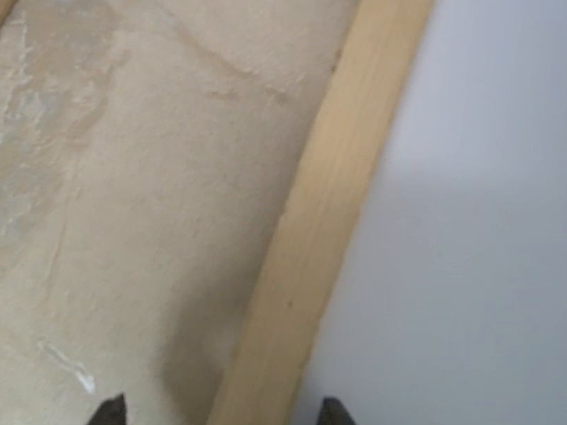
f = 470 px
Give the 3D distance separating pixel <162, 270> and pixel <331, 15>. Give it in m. 0.071 m
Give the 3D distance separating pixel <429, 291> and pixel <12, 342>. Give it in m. 0.100 m
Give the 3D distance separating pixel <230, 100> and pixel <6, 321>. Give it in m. 0.076 m
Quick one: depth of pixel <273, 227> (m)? 0.113 m
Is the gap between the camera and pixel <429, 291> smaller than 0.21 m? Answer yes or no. yes
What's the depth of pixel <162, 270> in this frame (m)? 0.113 m
